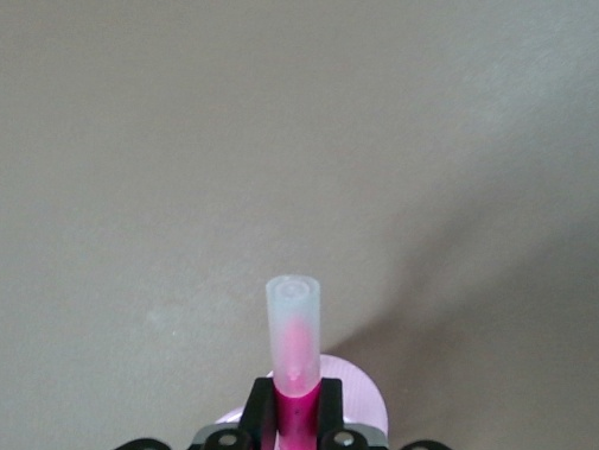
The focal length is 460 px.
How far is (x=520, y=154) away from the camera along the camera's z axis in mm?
258

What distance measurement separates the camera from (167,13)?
297 mm

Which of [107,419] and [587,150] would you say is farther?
[107,419]

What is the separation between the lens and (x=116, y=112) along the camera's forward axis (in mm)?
299

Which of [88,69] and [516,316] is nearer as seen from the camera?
[516,316]

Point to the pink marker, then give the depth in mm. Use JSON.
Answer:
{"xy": [294, 360], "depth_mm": 129}

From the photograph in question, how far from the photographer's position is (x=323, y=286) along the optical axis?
0.893ft

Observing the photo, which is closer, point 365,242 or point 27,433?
point 365,242

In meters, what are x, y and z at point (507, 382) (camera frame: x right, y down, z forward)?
(0.119, 0.090, 0.251)

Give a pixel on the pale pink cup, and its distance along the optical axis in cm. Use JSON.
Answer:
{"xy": [357, 393], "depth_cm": 24.9}

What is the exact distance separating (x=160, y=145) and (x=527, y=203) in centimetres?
22.2

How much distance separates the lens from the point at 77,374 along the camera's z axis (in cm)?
29.4

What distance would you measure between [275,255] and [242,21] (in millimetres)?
144

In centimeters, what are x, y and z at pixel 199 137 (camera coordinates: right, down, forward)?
(-6.1, -5.3, 28.9)

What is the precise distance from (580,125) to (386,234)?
12.6 centimetres

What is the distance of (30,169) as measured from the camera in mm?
307

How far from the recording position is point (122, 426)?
0.943ft

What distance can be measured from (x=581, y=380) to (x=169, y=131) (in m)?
0.284

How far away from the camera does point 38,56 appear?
1.016 ft
